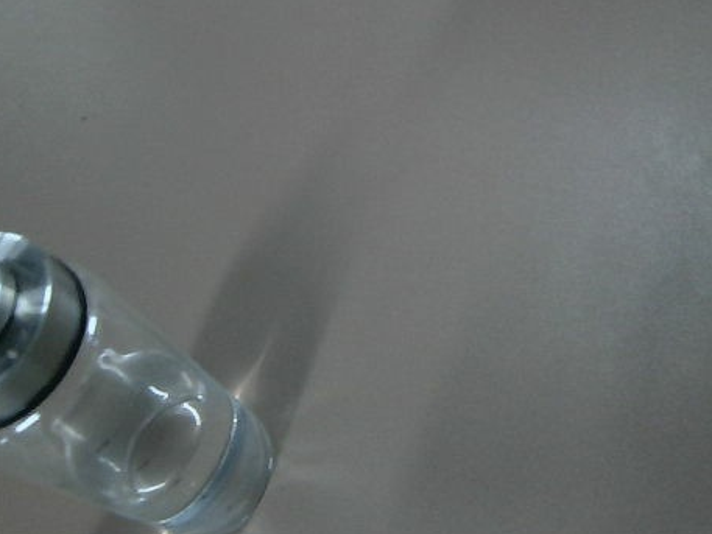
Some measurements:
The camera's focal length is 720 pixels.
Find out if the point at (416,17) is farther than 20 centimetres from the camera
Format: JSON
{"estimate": true}

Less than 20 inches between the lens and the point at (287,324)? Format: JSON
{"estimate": true}

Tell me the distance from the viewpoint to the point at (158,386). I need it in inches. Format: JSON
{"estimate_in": 9.4}

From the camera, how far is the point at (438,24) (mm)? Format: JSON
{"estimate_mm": 418}

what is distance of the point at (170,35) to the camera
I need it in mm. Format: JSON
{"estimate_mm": 468}

